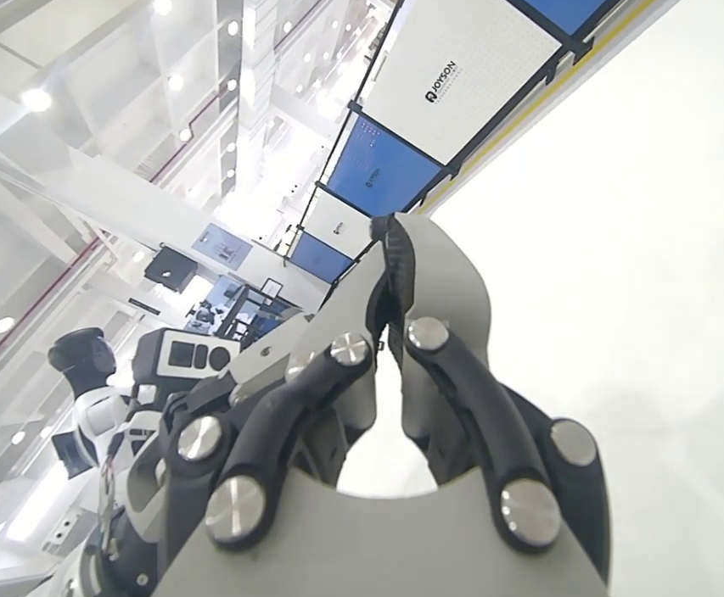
[INFO] the point at (203,181) distance from viewpoint (m): 6.34
[INFO] the point at (70,171) ↔ the point at (203,181) distance (m): 1.92
[INFO] the point at (70,171) depth from viewpoint (m): 4.70
